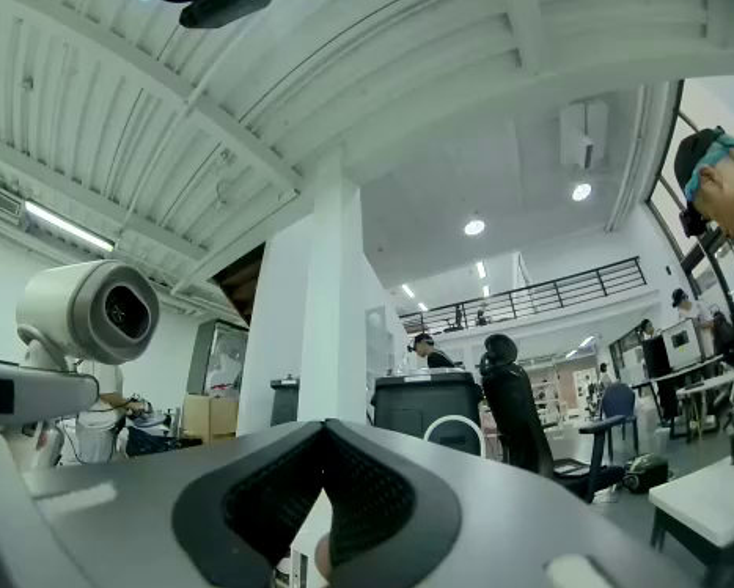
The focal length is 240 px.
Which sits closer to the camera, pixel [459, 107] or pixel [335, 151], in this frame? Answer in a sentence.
When pixel [459, 107] and pixel [335, 151] are compared by distance to the camera, the closer is pixel [459, 107].
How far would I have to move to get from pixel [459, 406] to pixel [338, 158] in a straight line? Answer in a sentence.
The distance separating pixel [459, 406] and pixel [338, 158] is roughly 1.77 meters.
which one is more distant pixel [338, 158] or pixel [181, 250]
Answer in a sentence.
From the camera's viewpoint, the farther of pixel [338, 158] and pixel [181, 250] is pixel [181, 250].
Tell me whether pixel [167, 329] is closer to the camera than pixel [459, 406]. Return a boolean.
false
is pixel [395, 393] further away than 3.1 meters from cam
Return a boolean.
false
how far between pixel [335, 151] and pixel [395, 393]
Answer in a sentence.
Taking depth into account, pixel [335, 151] and pixel [395, 393] are 1.74 meters apart.
